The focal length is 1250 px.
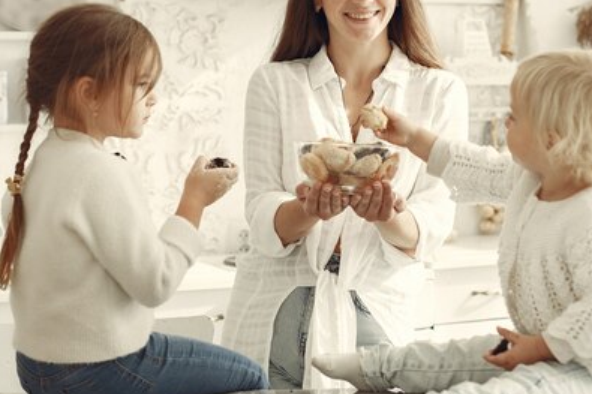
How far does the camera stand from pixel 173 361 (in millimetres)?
1779

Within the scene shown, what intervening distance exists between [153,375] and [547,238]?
58 centimetres

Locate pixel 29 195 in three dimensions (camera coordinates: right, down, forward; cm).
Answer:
(-37, 0, 175)

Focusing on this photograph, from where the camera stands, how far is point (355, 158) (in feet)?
6.92

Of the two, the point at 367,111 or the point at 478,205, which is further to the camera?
the point at 478,205

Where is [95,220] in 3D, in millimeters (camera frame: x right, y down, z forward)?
(-271, 32, 1693)

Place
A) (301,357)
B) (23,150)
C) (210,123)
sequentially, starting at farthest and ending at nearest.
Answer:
(210,123)
(301,357)
(23,150)

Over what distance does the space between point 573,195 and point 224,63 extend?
8.98ft

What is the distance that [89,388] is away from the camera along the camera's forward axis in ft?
5.66

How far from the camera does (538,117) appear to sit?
5.52 ft

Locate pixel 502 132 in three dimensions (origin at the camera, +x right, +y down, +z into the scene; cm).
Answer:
(77, -24, 466)

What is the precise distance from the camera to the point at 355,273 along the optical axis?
94.4 inches

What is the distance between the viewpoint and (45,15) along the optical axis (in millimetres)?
4023

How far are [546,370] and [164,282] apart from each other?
52 cm

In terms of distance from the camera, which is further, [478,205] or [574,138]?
[478,205]

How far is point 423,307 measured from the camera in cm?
396

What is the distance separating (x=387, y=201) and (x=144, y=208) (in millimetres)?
585

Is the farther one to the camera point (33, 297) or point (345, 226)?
point (345, 226)

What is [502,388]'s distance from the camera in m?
1.55

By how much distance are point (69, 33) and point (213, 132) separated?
2.48 meters

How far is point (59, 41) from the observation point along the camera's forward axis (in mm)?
1825

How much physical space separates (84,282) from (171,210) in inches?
100

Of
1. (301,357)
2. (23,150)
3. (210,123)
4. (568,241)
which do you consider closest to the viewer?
(568,241)
